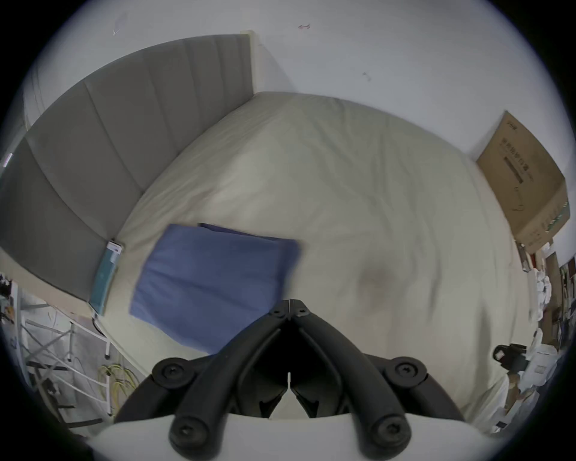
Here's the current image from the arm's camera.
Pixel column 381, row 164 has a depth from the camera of 0.416 meters.
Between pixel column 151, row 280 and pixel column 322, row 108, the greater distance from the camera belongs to pixel column 322, row 108.
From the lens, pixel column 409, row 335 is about 0.205 meters away.
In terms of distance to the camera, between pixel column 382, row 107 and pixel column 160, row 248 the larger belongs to pixel column 382, row 107.
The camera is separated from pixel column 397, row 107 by 0.635 meters.
